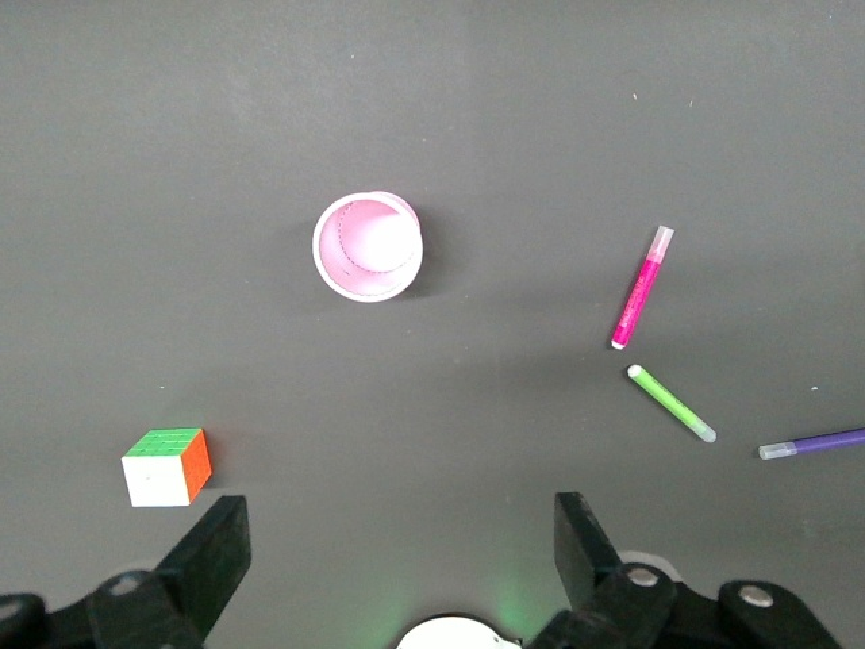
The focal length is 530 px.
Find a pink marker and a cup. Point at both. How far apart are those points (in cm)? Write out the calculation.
Pink marker: pixel (650, 269), depth ≈ 52.9 cm
Cup: pixel (368, 244), depth ≈ 51.9 cm
Gap across the image ≈ 28.5 cm
Depth gap = 52.9 - 51.9 = 1.0 cm
Distance = sqrt(gap across the image^2 + depth gap^2) = sqrt(28.5^2 + 1.0^2) = 28.5 cm
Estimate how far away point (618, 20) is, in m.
0.466
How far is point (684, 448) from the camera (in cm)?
59.9
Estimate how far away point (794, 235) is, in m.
0.527
